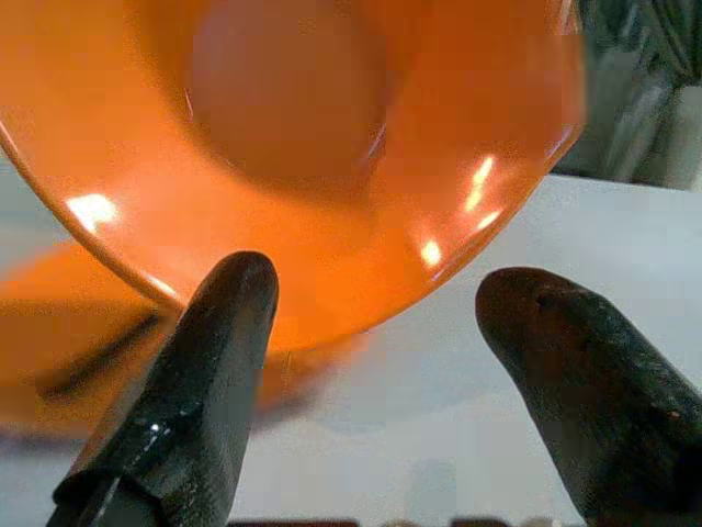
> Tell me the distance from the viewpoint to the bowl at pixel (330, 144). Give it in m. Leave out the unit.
0.192
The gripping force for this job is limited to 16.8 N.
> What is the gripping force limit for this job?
16.8 N
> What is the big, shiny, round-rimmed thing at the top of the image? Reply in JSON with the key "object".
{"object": "orange bowl or dish"}
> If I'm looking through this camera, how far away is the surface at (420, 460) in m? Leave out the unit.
0.181
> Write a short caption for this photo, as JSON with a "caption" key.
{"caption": "A robot gripper beside glossy orange tableware on a white surface"}
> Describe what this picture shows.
Two dark gripper fingers reach over a white surface toward a shiny orange dish, with another blurry orange object behind it.
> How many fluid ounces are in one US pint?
There are 16 US fluid ounces in one US pint.
